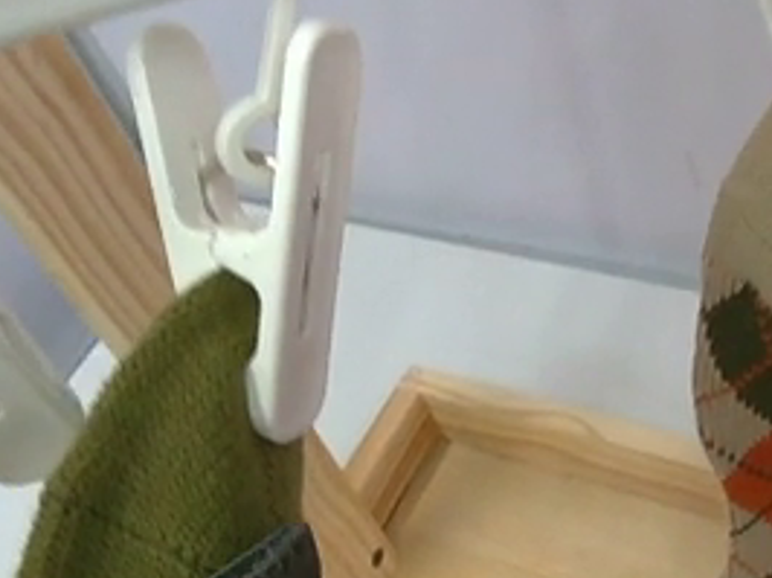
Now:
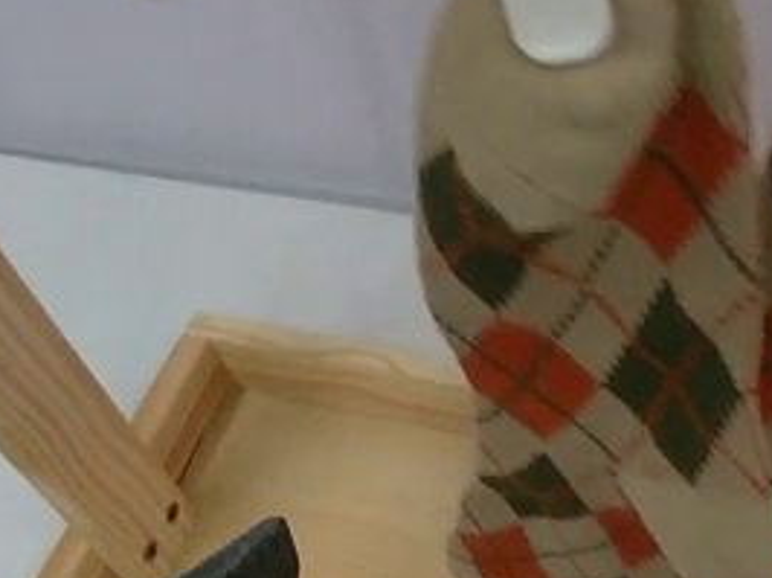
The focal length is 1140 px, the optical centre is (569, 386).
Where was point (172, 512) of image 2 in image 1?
[377, 557]
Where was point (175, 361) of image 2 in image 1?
[388, 413]
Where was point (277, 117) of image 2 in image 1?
[493, 179]
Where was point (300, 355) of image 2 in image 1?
[503, 414]
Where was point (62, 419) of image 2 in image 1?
hidden
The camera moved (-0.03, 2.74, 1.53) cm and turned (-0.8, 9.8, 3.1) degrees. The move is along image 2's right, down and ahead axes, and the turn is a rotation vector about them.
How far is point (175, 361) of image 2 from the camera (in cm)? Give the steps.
In image 1: (388, 413)
Lens distortion: small
Without the rotation = (388, 413) rotated by (0.8, -9.8, -3.1) degrees = (182, 413)
Parallax in y = 413 - 361 = 52 px
Pixels from centre = 413 - 386 = 27 px
Depth = (focal length · move down - pixels from centre · move ahead) / parallax = (1140 · 2.74 - 27 · 1.53) / 52 = (3123.6 - 41.31) / 52 = 3082.29 / 52 = 59.3 cm
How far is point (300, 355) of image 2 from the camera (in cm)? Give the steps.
In image 1: (503, 414)
Lens distortion: small
Without the rotation = (503, 414) rotated by (0.8, -9.8, -3.1) degrees = (305, 408)
Parallax in y = 408 - 355 = 53 px
Pixels from centre = 408 - 386 = 22 px
Depth = (focal length · move down - pixels from centre · move ahead) / parallax = (1140 · 2.74 - 22 · 1.53) / 53 = (3123.6 - 33.66) / 53 = 3089.94 / 53 = 58.3 cm
